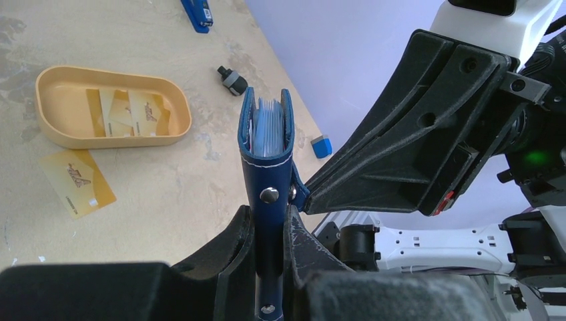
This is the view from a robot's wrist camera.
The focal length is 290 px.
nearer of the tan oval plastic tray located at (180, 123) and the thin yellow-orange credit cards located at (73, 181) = thin yellow-orange credit cards
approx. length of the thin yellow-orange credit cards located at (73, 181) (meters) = 0.085
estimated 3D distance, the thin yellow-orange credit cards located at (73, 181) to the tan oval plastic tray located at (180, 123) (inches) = 6.8
